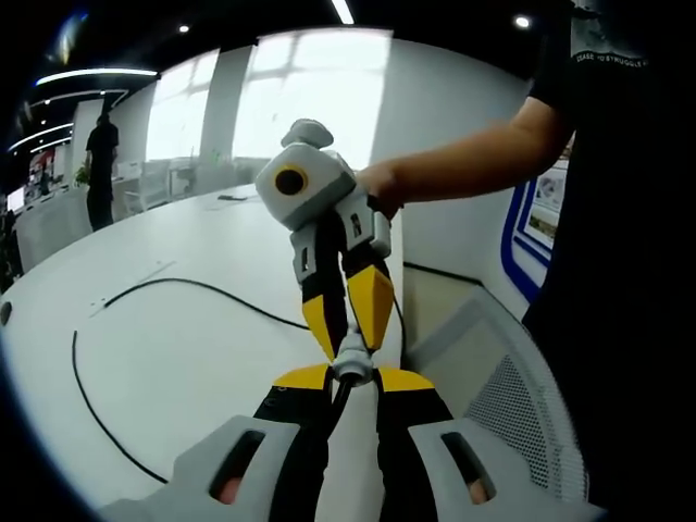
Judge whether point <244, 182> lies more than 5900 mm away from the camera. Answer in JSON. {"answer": false}
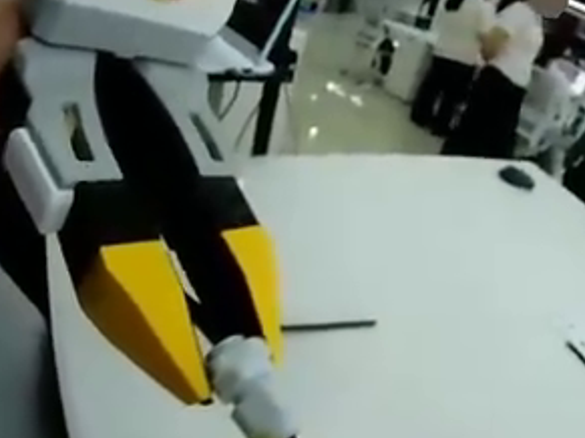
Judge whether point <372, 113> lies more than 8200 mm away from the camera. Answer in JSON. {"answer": false}
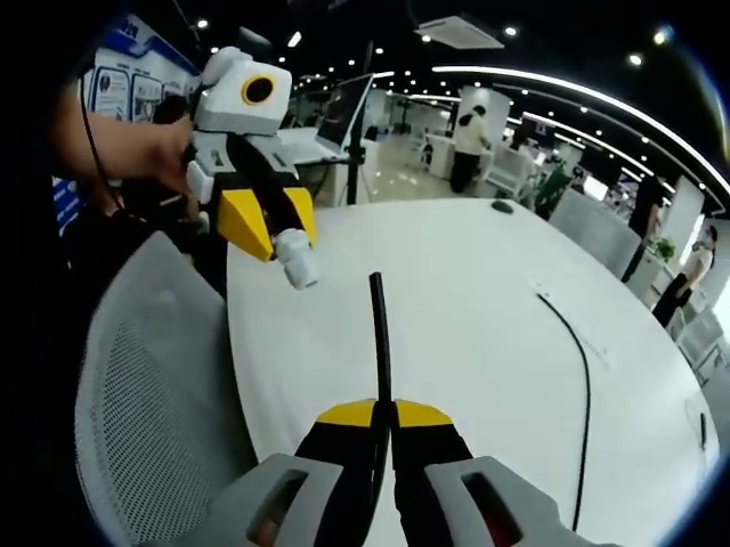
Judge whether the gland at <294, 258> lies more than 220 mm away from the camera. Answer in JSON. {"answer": false}
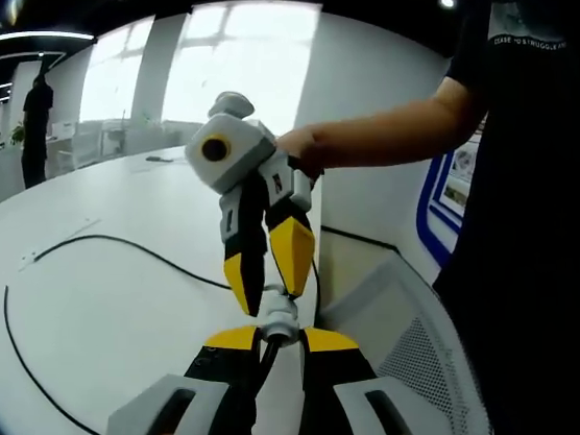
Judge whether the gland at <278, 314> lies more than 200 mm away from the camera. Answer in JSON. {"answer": false}
